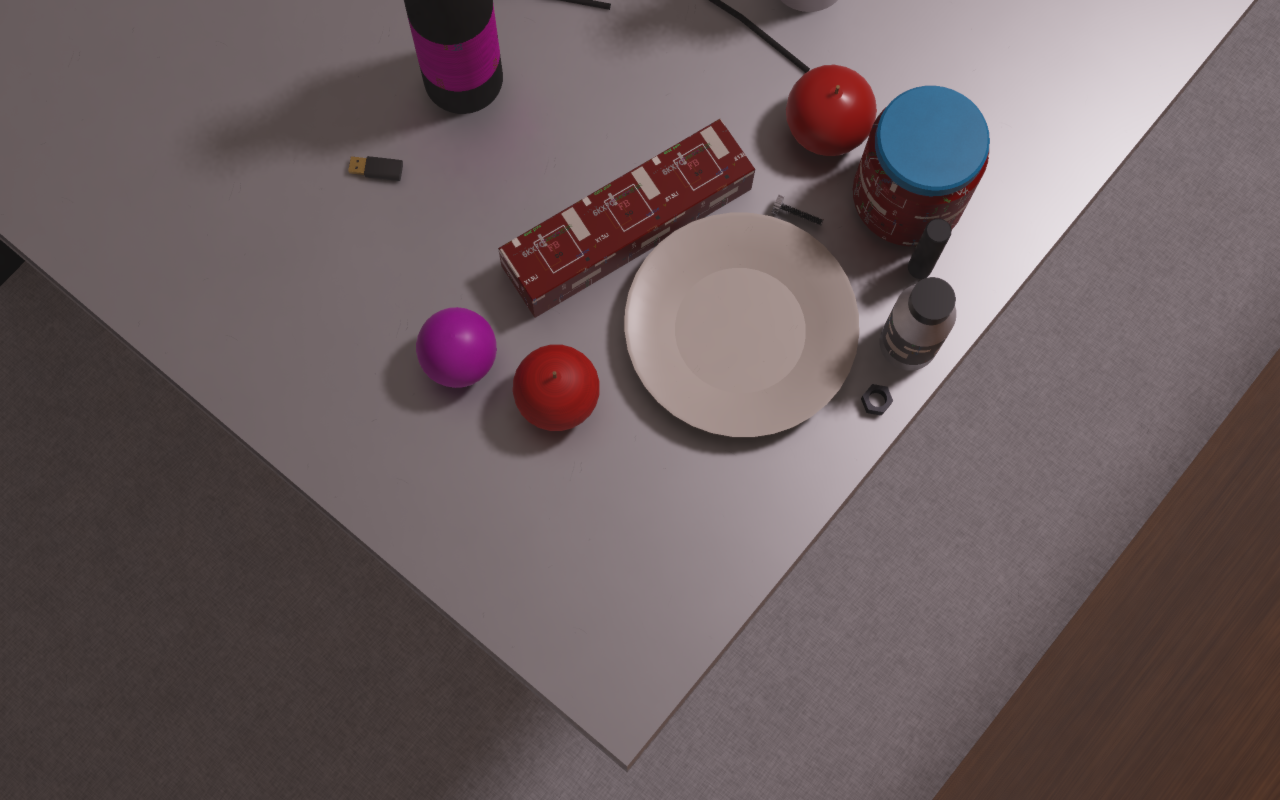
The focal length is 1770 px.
Where along the depth axis is the nut located at 878,390, counting from the camera?
=> 4.2 feet
Does the gap between the lens and pixel 336,422 exceed 10 feet? Reply YES or NO.
=> NO
Does pixel 1121,794 lie beyond 10 feet of the camera? Reply YES or NO.
=> NO
